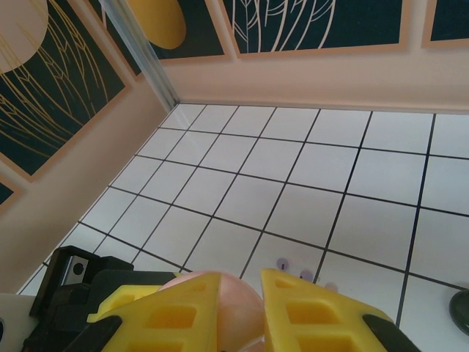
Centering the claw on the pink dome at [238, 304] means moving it 0.0 in to the left and 0.2 in down.
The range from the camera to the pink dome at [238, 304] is 3.7 in.
